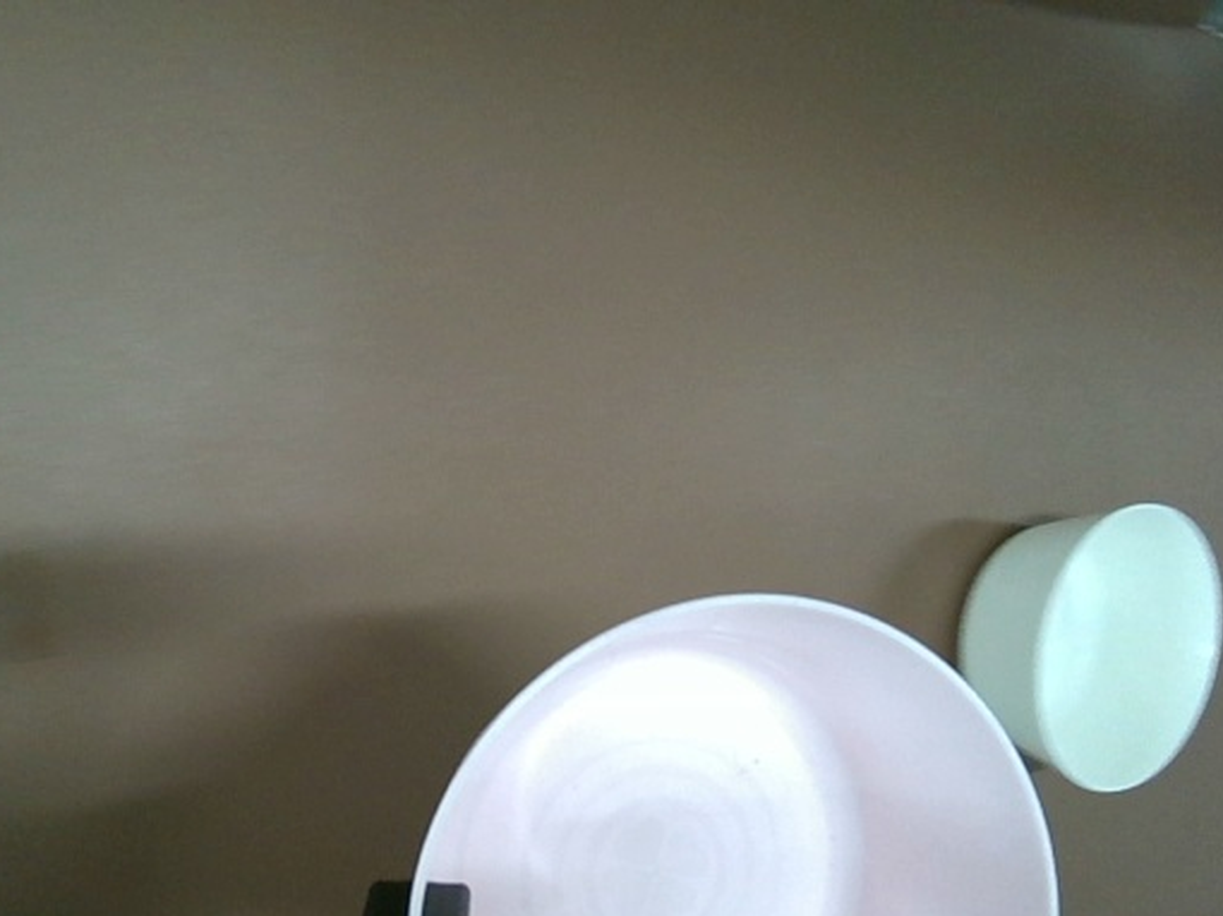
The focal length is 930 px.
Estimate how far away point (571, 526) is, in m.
0.312
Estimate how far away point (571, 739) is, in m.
0.188
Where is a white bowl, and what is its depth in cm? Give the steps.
Pixel: (1094, 617)
Endpoints: (1091, 519), (1091, 787)
Apparent size = 787 - 519 = 268 px
True size ≈ 11.0 cm
Distance = focal length × true size / apparent size = 930 × 11.0 / 268 = 38.2 cm
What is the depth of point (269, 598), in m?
0.272
